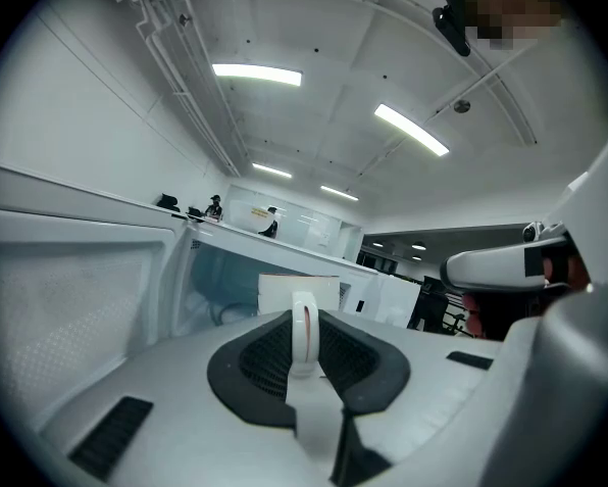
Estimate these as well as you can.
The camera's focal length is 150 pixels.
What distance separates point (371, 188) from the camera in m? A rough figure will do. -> 5.0m
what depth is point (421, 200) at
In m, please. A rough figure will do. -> 3.2m
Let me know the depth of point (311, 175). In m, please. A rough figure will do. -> 5.3m
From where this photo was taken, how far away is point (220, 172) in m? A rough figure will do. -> 4.4m
